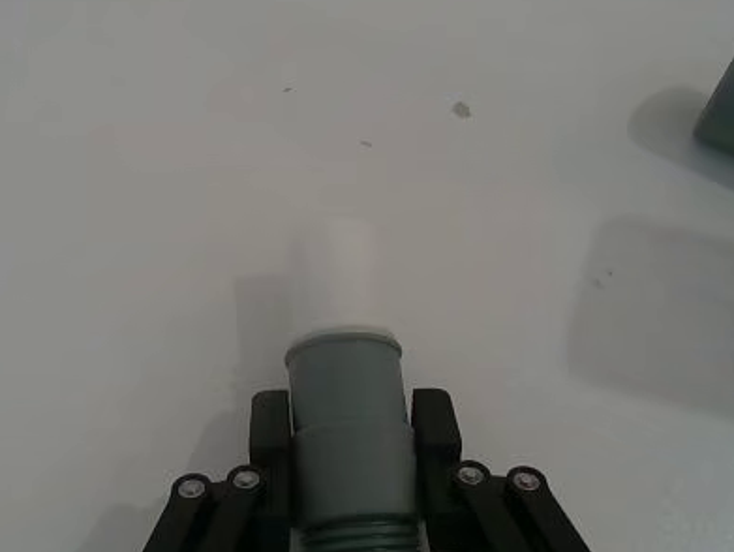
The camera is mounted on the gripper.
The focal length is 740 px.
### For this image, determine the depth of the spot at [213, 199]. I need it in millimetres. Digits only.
214

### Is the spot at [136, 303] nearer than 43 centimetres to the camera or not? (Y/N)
Y

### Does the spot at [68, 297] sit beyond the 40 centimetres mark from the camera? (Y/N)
N

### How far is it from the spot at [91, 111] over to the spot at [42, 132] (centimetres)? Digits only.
1.6

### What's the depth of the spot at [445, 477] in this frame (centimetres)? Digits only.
15.3

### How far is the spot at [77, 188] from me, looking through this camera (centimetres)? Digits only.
21.4

